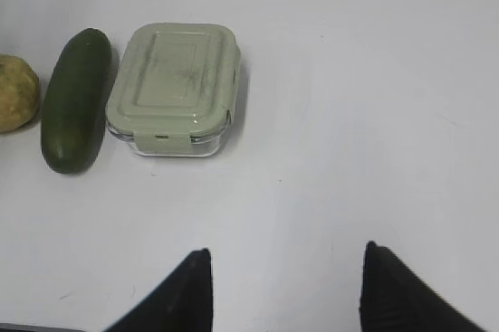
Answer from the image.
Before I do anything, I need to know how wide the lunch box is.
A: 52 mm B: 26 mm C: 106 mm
C
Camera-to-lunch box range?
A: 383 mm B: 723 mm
A
